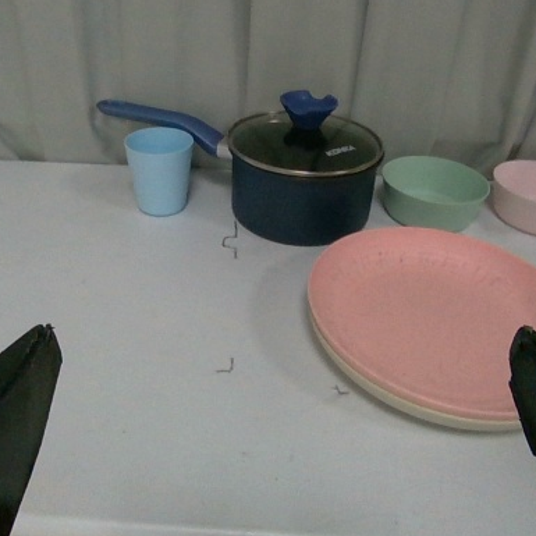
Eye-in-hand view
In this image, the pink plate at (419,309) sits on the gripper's right.
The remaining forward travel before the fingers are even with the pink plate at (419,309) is 302 mm.
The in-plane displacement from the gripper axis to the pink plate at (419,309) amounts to 165 mm to the right and 247 mm down.
